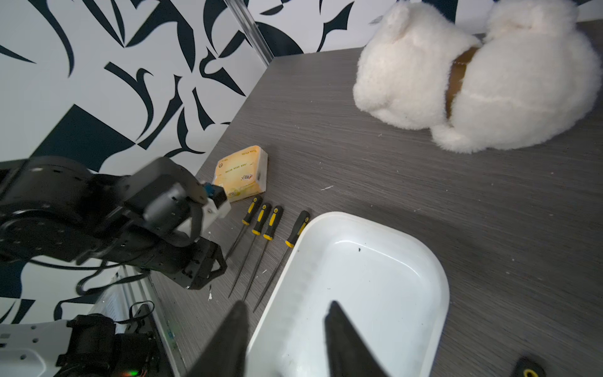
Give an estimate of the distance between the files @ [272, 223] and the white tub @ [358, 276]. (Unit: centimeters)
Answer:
17.4
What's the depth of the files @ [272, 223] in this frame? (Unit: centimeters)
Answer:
39.3
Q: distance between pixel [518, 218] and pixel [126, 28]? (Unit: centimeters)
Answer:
78.0
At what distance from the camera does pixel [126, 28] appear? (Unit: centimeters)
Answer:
49.1
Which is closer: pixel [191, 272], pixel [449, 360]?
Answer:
pixel [449, 360]
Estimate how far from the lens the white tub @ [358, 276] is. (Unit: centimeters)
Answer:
28.3
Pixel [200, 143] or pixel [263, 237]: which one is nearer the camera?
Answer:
pixel [263, 237]
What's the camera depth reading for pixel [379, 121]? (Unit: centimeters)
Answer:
37.9
